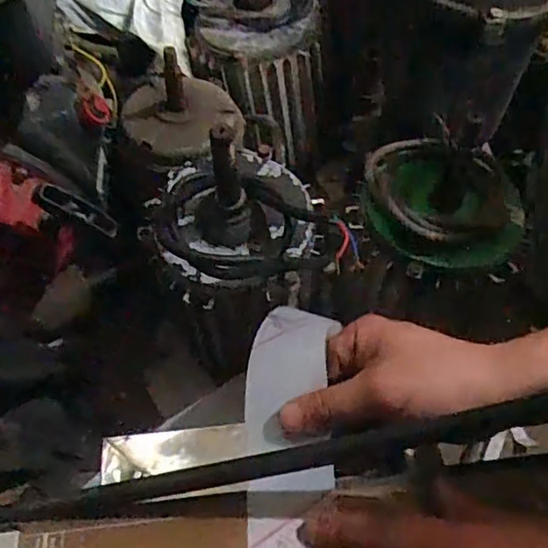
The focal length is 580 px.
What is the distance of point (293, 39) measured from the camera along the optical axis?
592 millimetres

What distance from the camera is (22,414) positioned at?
52.4cm

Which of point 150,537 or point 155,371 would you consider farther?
point 155,371

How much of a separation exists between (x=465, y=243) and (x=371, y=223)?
2.87 inches

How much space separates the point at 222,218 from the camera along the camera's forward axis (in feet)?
1.455

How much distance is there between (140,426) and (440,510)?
13.29 inches

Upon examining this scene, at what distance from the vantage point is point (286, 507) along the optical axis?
12.98 inches

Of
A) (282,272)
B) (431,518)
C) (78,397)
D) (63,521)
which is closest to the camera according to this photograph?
(431,518)

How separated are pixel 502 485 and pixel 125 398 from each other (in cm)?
36.0

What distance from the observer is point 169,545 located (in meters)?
0.321

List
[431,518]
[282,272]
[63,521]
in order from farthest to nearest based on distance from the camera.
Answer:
[282,272]
[63,521]
[431,518]

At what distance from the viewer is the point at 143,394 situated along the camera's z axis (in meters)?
0.574

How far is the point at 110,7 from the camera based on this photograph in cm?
57.9

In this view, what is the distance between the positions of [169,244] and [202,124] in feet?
0.593

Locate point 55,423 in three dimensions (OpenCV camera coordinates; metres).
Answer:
(-0.200, 0.137, 0.536)

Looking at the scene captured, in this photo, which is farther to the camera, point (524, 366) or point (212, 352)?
point (212, 352)

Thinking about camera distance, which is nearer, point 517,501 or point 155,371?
point 517,501

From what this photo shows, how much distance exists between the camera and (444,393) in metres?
0.302

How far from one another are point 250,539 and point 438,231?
9.97 inches

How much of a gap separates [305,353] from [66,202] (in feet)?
0.728

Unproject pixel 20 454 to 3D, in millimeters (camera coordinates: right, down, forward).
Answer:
(-222, 158, 511)

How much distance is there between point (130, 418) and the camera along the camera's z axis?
56.3cm

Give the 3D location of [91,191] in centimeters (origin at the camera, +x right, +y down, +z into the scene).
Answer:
(-16.2, -7.3, 51.8)
